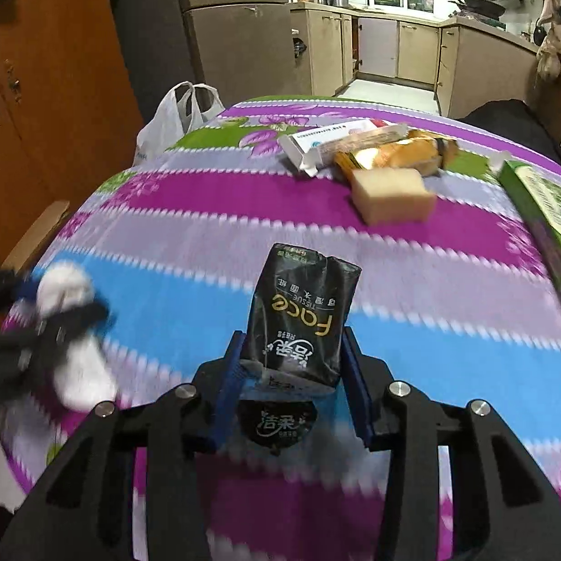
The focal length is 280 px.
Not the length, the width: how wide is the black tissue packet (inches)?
About 1.5 inches.
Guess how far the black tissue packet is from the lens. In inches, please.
About 4.4 inches.
